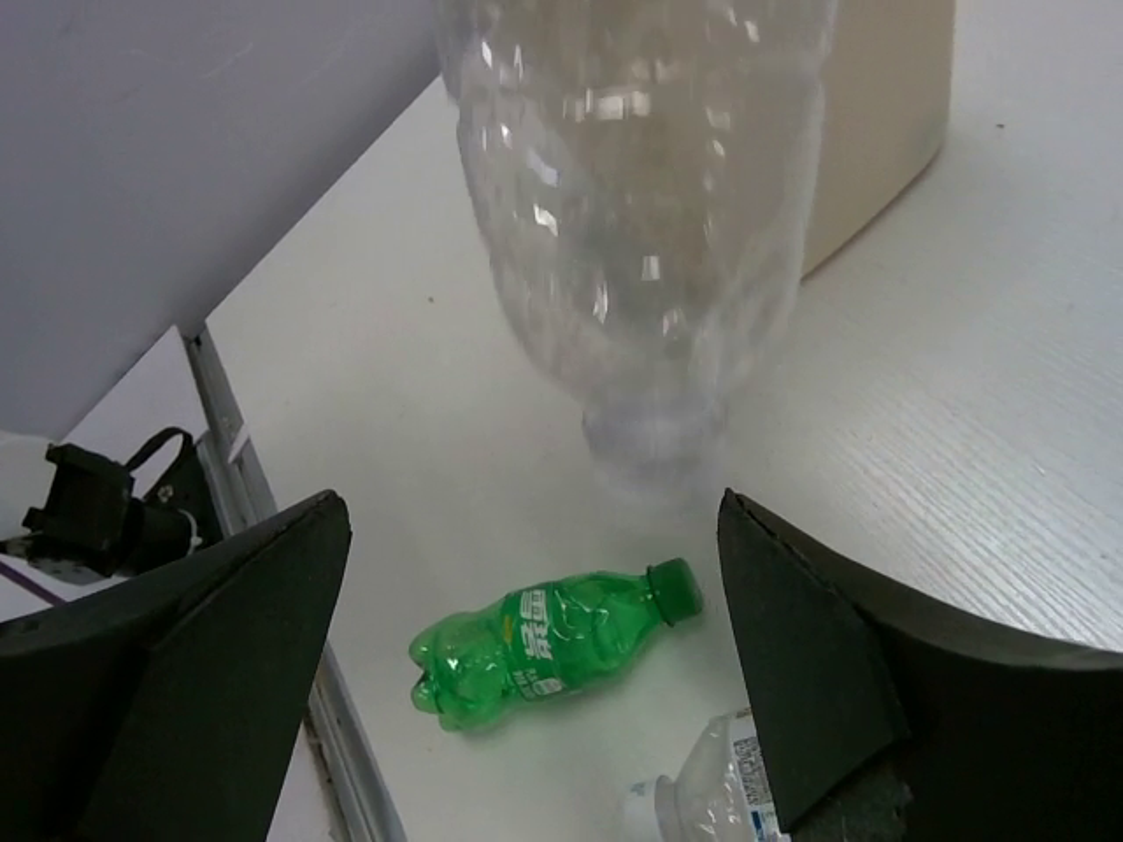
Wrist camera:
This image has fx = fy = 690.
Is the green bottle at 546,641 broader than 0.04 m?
yes

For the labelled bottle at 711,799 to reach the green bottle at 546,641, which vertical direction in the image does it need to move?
up

